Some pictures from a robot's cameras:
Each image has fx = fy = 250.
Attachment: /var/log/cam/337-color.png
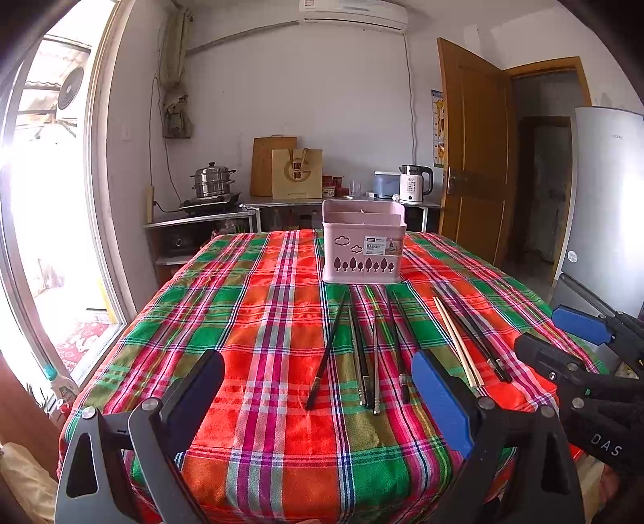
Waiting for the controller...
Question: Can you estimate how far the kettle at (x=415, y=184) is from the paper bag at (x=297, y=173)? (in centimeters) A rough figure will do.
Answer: around 71 centimetres

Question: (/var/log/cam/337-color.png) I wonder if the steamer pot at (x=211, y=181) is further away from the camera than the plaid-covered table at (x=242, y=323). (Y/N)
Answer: Y

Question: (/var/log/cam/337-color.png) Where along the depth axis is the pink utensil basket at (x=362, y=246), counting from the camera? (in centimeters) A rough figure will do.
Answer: around 42 centimetres

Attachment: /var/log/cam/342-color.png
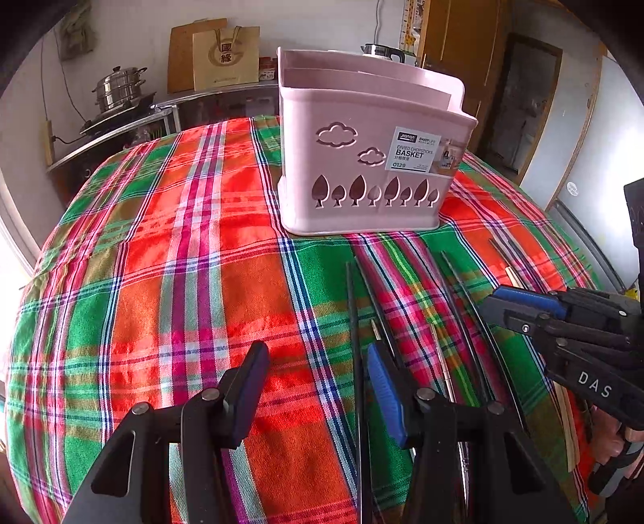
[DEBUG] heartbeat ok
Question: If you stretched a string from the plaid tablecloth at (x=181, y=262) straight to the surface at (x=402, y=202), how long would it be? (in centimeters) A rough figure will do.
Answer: around 18 centimetres

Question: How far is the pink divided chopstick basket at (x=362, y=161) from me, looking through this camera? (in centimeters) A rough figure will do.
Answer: around 15 centimetres

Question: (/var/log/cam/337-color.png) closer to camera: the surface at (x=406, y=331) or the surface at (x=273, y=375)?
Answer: the surface at (x=273, y=375)

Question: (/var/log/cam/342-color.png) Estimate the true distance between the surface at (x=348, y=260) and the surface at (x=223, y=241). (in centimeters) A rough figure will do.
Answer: around 9 centimetres

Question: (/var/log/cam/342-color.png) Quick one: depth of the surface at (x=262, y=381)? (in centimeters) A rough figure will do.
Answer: around 10 centimetres

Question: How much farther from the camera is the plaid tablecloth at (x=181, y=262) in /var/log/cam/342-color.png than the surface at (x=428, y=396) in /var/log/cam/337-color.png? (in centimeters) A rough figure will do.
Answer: 7 centimetres

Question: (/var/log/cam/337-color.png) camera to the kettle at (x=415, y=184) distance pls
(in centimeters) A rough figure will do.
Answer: around 129 centimetres

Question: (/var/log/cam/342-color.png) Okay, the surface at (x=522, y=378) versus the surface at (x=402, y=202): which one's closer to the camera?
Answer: the surface at (x=522, y=378)

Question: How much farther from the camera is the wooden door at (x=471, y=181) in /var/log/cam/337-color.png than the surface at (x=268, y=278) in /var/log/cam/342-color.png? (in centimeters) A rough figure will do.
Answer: 117 centimetres

